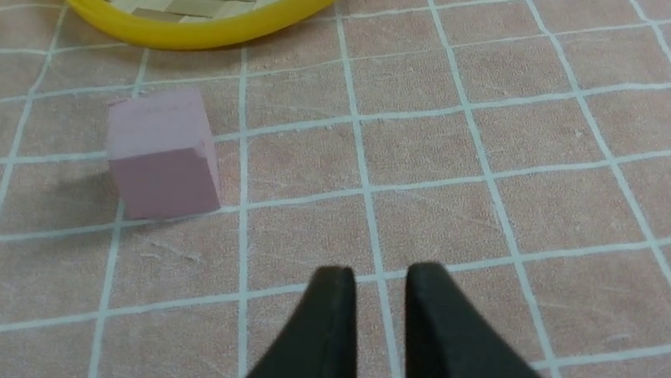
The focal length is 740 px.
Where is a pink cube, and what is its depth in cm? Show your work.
Position in the image: (162, 157)
Edge pixels: (152, 95), (172, 217)
Apparent size = sqrt((172 - 152)^2 + (217 - 95)^2) = 124 px
True size ≈ 4.7 cm
Depth = focal length * true size / apparent size = 740 * 4.7 / 124 = 28.0 cm
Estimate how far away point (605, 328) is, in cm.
23.5
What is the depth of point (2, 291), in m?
0.266
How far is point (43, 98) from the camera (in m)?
0.343
